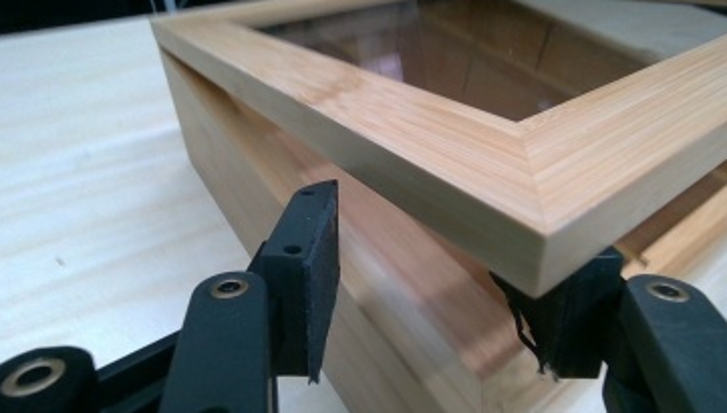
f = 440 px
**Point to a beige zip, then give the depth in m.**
There isn't a beige zip in this view.

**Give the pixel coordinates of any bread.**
I don't see any bread in this image.

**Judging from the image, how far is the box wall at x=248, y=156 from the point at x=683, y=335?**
Straight line: 0.141 metres.

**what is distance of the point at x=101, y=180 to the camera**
That's 0.260 metres.

